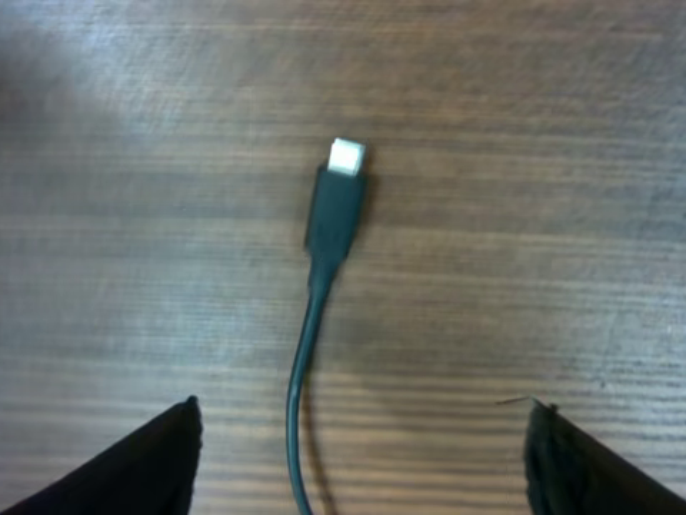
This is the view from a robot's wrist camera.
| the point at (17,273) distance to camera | 140mm |
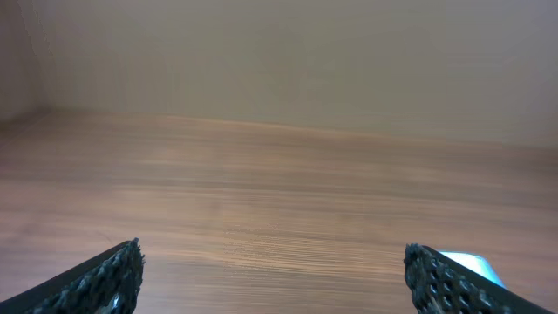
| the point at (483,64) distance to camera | 550mm |
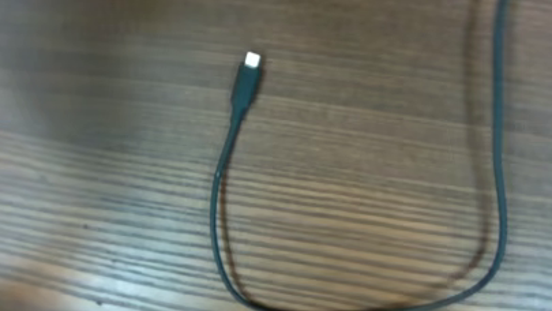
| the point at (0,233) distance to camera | 313mm |
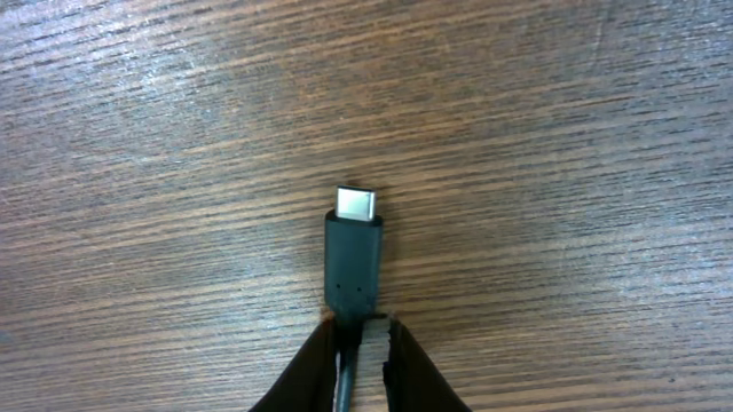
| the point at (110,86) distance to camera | 74mm |
